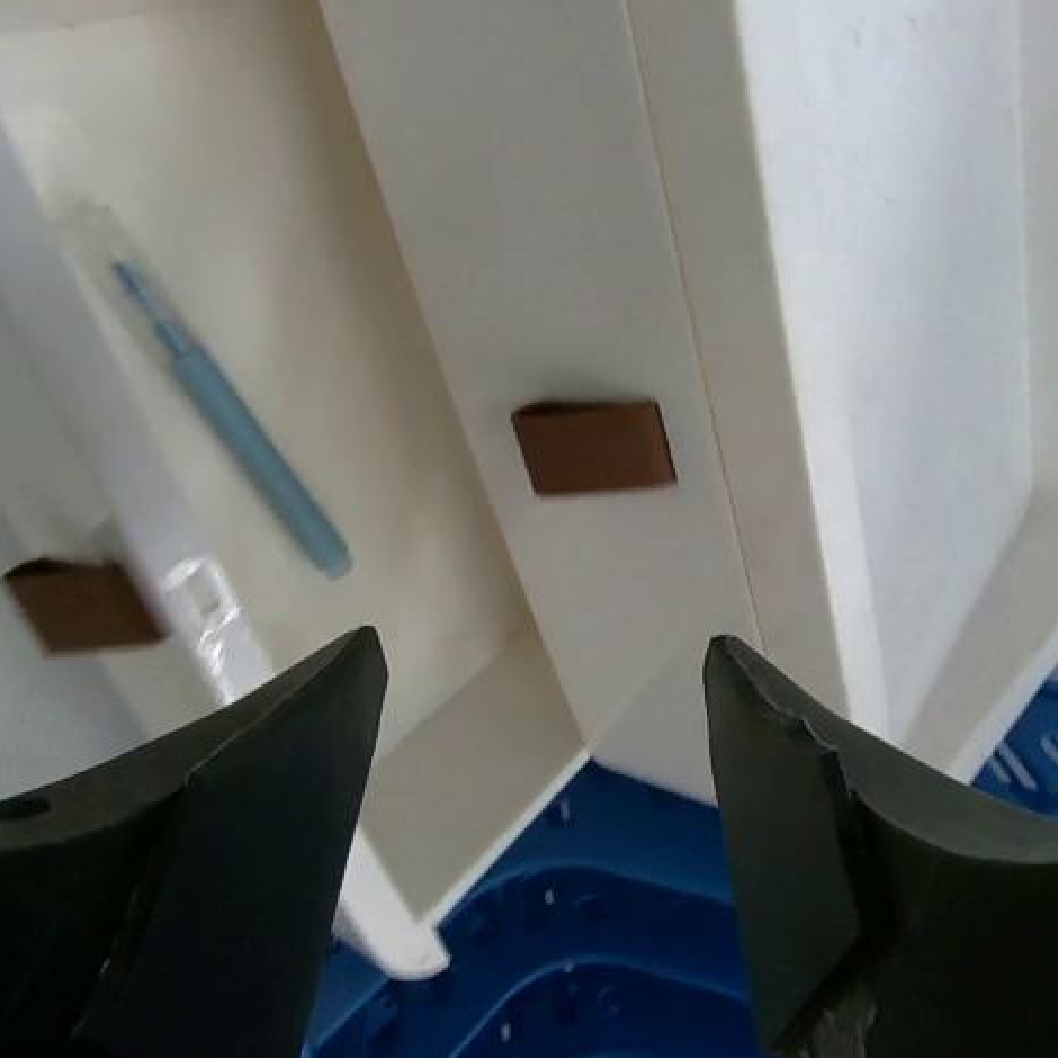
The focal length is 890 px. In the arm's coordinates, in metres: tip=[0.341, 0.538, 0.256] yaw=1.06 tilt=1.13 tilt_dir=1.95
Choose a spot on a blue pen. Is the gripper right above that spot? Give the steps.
Blue pen: pixel (228, 419)
Going straight down, the gripper lands at: (3, 552)
Offset right in the image ≈ 0.031 m
Offset up in the image ≈ 0.043 m
Image right, in the arm's axes = (cos(yaw), sin(yaw)) = (cos(1.06), sin(1.06)) = (0.489, 0.872)
Image up, in the arm's axes = (-sin(yaw), cos(yaw)) = (-0.872, 0.489)
Move = offset right * image right + offset up * image up = 0.031 * (0.489, 0.872) + 0.043 * (-0.872, 0.489) = (-0.022, 0.048) m
Target = tip + move = (0.341, 0.538) + (-0.022, 0.048) = (0.319, 0.586) m
Length of the move = sqrt((-0.022)^2 + 0.048^2) = 0.053 m
Lined up (within 0.02 m)? 0.053 >= 0.02, so no
